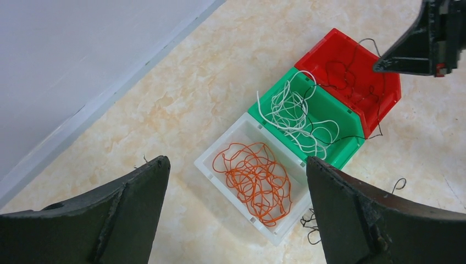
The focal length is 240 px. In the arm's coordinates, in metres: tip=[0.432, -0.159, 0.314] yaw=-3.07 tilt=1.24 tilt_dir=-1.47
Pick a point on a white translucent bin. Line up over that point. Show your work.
White translucent bin: at (247, 132)
Spot straight below the gripper: (250, 202)
Offset right in the picture ≈ -0.003 m
Offset up in the picture ≈ 0.110 m
Picture right, in the arm's axes = (cos(yaw), sin(yaw)) = (cos(-3.07), sin(-3.07)) = (-0.997, -0.072)
Picture up, in the arm's axes = (-sin(yaw), cos(yaw)) = (0.072, -0.997)
Move = offset right × picture right + offset up × picture up = -0.003 × (-0.997, -0.072) + 0.110 × (0.072, -0.997) = (0.011, -0.109) m
Target = tip + move = (0.432, -0.159) + (0.011, -0.109) = (0.443, -0.268) m
Length of the move = √(0.011² + (-0.109)²) = 0.110 m
Lined up before the move (within 0.02 m)? 0.110 ≥ 0.02, so no
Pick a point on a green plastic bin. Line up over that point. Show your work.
Green plastic bin: at (327, 108)
Spot straight below the gripper: (250, 202)
Offset right in the picture ≈ 0.138 m
Offset up in the picture ≈ 0.153 m
Picture right, in the arm's axes = (cos(yaw), sin(yaw)) = (cos(-3.07), sin(-3.07)) = (-0.997, -0.072)
Picture up, in the arm's axes = (-sin(yaw), cos(yaw)) = (0.072, -0.997)
Move = offset right × picture right + offset up × picture up = 0.138 × (-0.997, -0.072) + 0.153 × (0.072, -0.997) = (-0.127, -0.162) m
Target = tip + move = (0.432, -0.159) + (-0.127, -0.162) = (0.305, -0.321) m
Length of the move = √((-0.127)² + (-0.162)²) = 0.206 m
Lined up before the move (within 0.02 m)? 0.206 ≥ 0.02, so no
